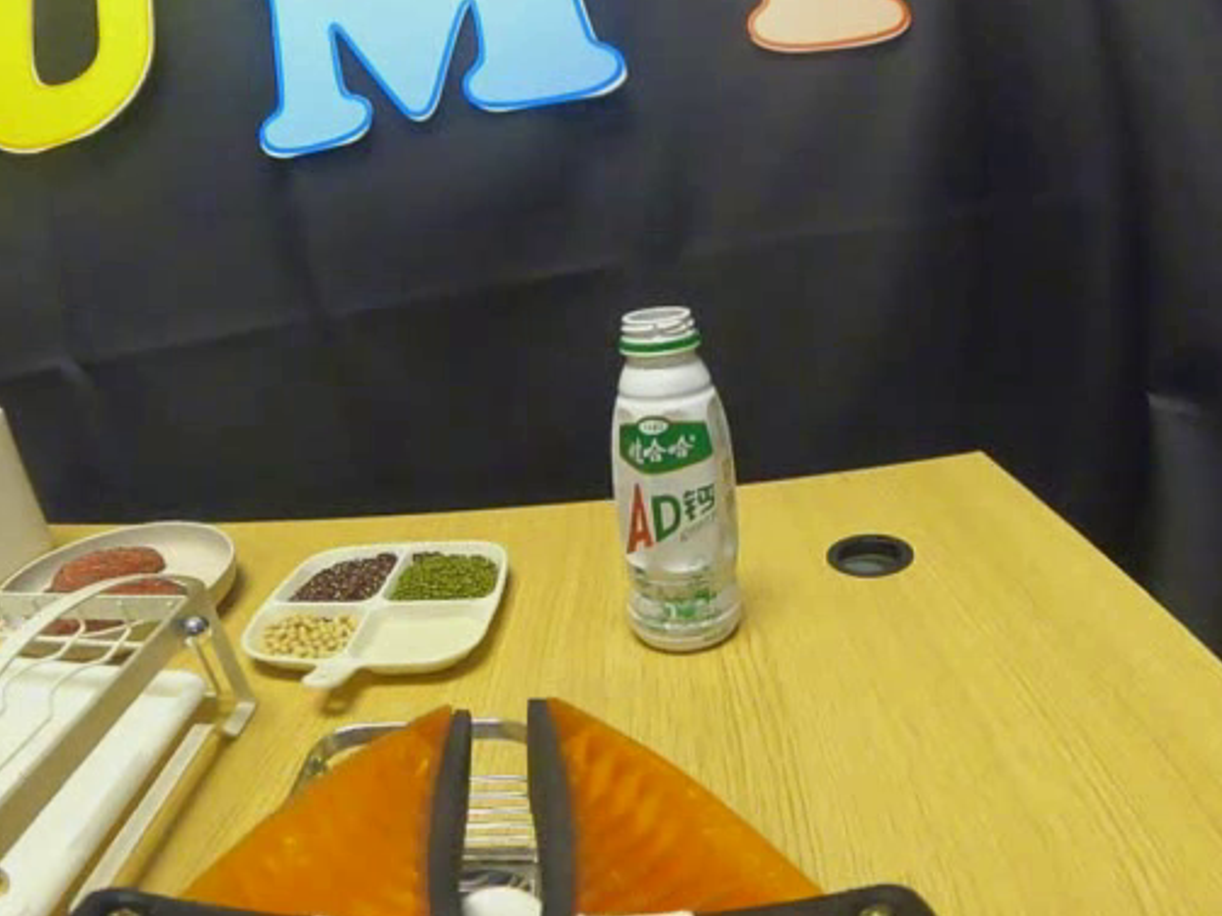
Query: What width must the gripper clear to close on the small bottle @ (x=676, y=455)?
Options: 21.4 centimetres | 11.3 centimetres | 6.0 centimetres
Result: 6.0 centimetres
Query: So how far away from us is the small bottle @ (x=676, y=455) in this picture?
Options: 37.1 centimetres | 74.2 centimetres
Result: 37.1 centimetres
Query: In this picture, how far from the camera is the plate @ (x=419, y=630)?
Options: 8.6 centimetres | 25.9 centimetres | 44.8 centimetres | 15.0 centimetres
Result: 44.8 centimetres
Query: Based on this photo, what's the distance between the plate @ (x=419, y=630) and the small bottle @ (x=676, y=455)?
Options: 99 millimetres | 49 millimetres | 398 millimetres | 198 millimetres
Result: 198 millimetres
